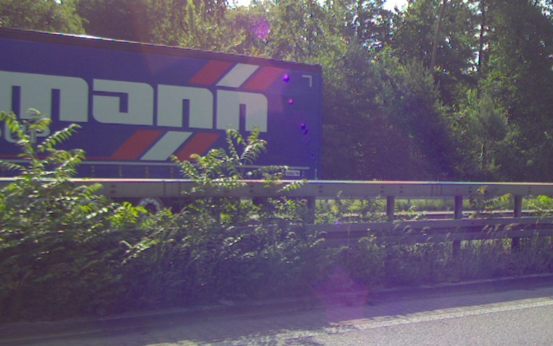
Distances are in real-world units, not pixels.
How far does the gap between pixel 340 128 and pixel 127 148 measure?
5448mm

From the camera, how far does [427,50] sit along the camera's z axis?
6450 centimetres

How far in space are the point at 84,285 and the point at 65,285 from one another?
18 cm

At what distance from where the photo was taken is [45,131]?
6444 millimetres

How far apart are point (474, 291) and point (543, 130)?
1587 inches

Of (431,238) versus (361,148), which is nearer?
(431,238)

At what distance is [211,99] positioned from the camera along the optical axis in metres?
14.4

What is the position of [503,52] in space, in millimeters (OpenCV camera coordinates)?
(18567, -9459, 49744)

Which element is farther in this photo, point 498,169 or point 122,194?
point 498,169

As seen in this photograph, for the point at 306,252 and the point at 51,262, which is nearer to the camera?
the point at 51,262

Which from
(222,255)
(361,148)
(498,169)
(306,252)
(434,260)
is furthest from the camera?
(498,169)

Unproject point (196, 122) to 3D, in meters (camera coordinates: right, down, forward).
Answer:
(-1.78, -1.10, 14.30)

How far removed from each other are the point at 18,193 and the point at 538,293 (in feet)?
20.2

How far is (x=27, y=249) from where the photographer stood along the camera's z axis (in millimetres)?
6273

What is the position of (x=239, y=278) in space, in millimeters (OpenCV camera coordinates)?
(-391, 1095, 6792)

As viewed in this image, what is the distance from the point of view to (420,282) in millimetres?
7746

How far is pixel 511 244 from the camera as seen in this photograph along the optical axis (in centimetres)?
884

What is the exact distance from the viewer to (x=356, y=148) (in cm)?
1626

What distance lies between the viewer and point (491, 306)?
6929mm

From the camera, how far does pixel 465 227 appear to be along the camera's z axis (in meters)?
9.20

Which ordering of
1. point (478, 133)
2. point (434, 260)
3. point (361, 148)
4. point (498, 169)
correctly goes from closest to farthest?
point (434, 260), point (361, 148), point (478, 133), point (498, 169)

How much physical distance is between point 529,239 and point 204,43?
29293 millimetres

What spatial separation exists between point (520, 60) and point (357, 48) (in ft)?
61.6
